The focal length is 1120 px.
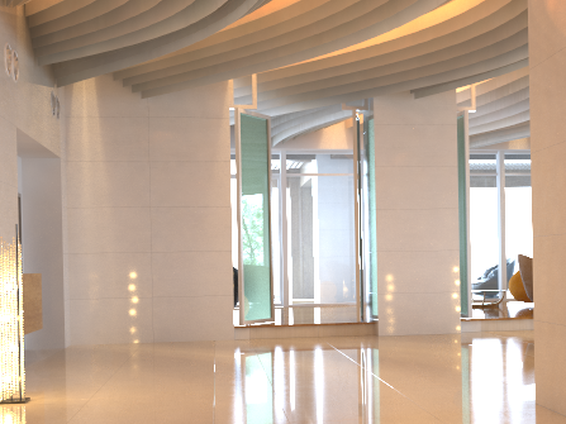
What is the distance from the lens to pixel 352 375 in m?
10.8

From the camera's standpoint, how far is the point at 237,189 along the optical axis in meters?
16.8

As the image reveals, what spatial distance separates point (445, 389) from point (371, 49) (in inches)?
270

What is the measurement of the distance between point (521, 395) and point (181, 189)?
8.86 metres

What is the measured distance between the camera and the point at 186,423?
309 inches

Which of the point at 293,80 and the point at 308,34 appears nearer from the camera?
the point at 308,34

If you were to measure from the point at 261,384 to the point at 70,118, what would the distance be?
24.7 ft

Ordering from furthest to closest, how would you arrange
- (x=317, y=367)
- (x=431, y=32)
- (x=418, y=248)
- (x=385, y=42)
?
(x=418, y=248)
(x=385, y=42)
(x=431, y=32)
(x=317, y=367)

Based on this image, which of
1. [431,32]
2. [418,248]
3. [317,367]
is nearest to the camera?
[317,367]

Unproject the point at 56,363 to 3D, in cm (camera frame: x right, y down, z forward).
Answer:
(-255, 175, 1331)

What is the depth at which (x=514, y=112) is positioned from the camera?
1899 cm

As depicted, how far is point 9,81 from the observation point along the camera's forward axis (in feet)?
40.2

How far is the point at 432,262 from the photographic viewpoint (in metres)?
16.6

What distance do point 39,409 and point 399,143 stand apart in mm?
8836

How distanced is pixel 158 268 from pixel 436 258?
4028 mm

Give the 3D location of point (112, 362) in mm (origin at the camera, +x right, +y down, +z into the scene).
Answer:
(-1929, 1732, 13232)

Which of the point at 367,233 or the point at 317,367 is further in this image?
the point at 367,233

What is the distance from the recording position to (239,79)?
699 inches

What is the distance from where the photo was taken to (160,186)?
54.8 feet

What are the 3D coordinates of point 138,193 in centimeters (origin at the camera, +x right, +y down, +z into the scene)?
(-203, -26, 1669)

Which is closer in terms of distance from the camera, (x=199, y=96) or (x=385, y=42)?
(x=385, y=42)

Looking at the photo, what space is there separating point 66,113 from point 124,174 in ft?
3.80

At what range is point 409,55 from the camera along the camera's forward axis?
48.3 ft
